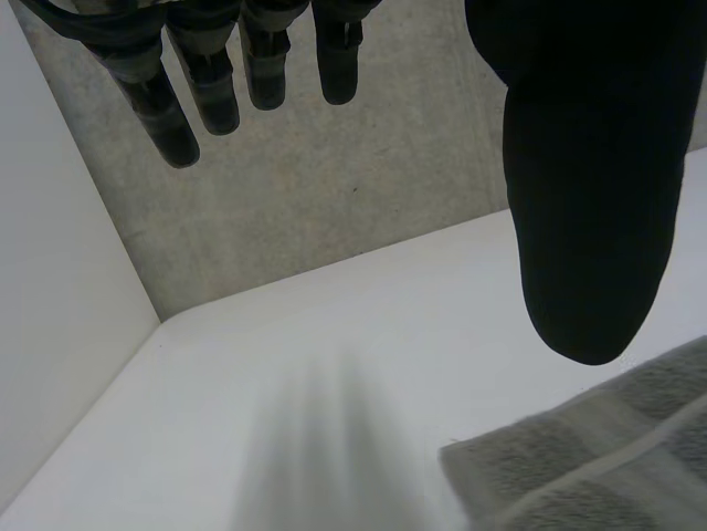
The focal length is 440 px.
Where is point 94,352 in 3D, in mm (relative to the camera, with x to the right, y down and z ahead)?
(-303, 97, 501)

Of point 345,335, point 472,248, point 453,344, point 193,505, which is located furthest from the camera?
point 472,248

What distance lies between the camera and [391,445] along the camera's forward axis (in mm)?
274

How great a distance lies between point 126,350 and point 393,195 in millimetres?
434

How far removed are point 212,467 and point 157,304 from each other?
0.44m

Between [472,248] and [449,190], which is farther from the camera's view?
[449,190]

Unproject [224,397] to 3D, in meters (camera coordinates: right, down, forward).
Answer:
(-0.121, 0.120, 0.402)

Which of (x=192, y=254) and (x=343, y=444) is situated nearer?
(x=343, y=444)

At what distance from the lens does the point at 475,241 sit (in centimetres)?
58.5

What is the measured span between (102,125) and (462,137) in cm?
52.2

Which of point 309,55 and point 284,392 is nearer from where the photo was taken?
point 284,392

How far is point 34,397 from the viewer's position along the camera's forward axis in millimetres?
401

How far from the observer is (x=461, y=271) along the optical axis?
50.6 cm

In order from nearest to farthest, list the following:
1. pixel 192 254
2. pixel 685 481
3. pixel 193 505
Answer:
1. pixel 685 481
2. pixel 193 505
3. pixel 192 254

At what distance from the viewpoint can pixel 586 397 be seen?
0.855 ft

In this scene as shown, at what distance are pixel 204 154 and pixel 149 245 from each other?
0.543 feet

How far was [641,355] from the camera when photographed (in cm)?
27.8

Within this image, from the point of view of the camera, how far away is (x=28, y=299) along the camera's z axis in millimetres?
432

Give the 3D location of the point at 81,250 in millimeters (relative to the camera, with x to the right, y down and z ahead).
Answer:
(-345, -23, 543)

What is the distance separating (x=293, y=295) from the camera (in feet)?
1.99

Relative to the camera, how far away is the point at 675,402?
9.38 inches

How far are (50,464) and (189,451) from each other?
0.493 feet

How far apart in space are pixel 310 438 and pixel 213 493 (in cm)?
7.2
